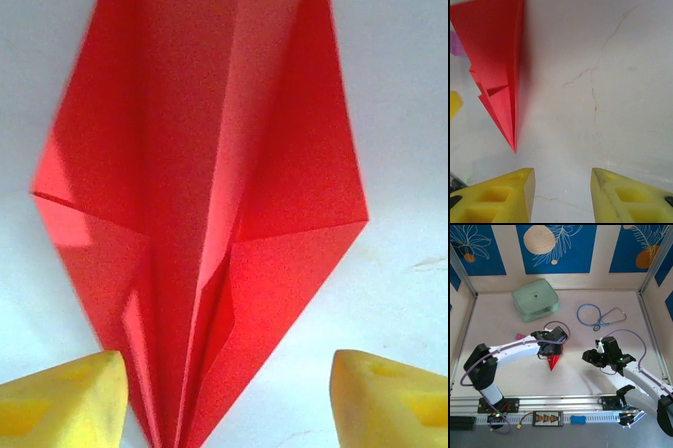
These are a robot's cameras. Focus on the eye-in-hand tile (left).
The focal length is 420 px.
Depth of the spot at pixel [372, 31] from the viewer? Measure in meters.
0.165
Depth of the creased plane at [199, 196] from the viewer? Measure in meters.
0.142
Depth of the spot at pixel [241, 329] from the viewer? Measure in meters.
0.150
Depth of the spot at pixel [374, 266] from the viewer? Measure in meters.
0.177
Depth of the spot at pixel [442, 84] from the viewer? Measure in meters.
0.171
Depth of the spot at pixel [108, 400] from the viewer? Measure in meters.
0.083
